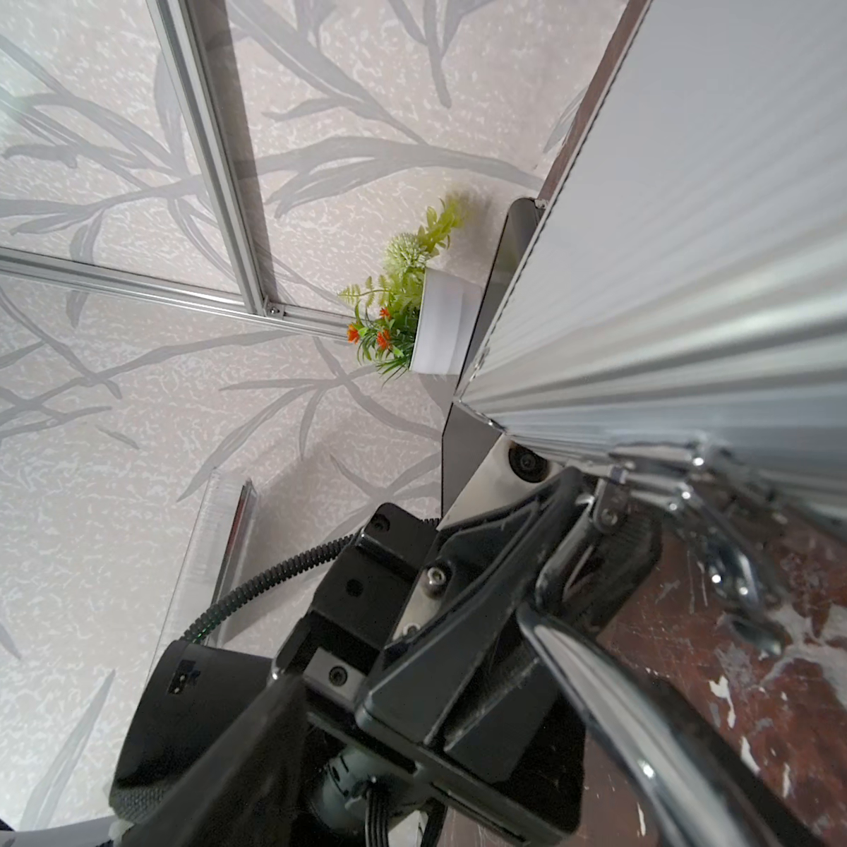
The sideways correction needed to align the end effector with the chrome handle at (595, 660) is 24 mm to the right.
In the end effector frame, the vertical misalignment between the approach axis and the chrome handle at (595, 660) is 10 mm up.
